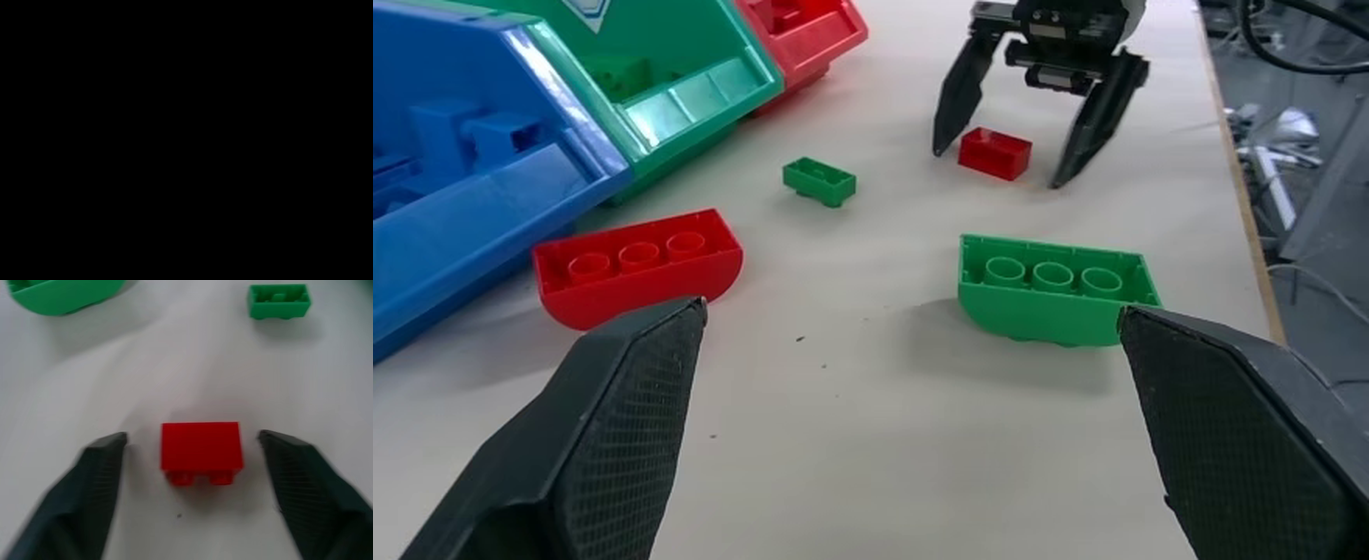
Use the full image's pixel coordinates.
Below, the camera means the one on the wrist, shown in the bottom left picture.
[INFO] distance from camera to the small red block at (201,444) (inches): 3.5
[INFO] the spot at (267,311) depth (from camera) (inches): 4.9
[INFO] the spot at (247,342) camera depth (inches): 5.2
